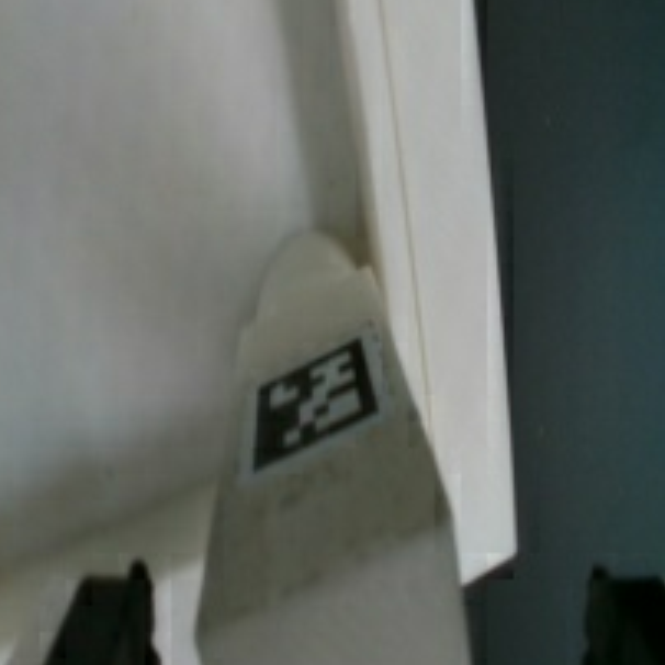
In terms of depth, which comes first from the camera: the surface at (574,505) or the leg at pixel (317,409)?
the leg at pixel (317,409)
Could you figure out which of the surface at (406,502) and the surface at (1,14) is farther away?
the surface at (1,14)
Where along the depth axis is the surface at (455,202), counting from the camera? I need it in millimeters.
about 123 mm
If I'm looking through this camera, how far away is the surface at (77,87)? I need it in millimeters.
about 135 mm
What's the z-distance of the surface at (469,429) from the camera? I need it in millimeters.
about 135 mm
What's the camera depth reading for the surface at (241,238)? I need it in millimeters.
about 146 mm
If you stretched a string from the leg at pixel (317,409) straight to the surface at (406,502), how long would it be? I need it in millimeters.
about 25 mm
